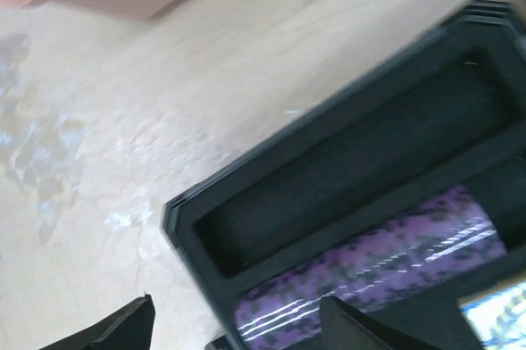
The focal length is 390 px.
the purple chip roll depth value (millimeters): 177
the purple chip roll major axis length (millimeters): 136
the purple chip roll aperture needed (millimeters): 37
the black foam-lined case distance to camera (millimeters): 198
